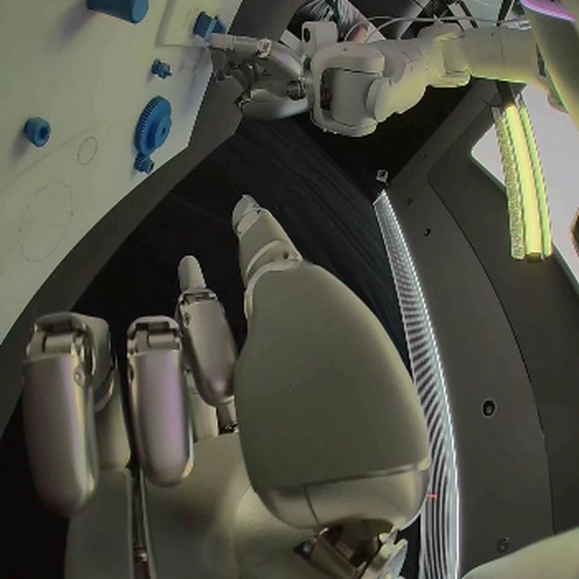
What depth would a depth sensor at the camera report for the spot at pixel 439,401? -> 112.2 centimeters
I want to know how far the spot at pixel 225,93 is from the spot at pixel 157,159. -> 23.5 centimeters
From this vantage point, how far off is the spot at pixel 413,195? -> 214.1 centimeters
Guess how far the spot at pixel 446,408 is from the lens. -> 106.8 centimeters
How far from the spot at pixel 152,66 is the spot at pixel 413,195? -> 254.3 centimeters
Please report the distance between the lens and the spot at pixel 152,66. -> 15.2 centimeters
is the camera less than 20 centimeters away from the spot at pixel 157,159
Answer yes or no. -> No
